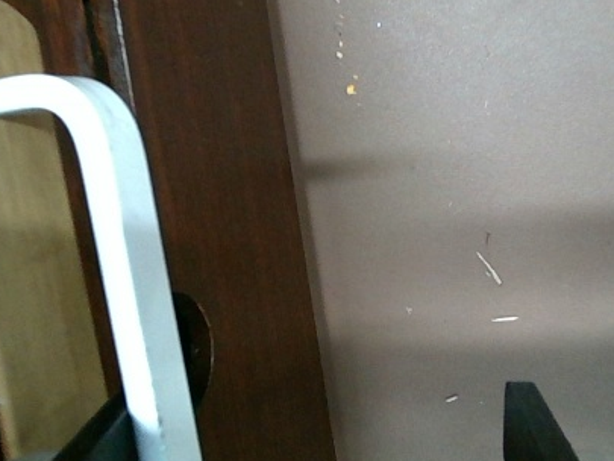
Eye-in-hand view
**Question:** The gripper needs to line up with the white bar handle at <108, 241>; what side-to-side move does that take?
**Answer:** Left by 0.044 m.

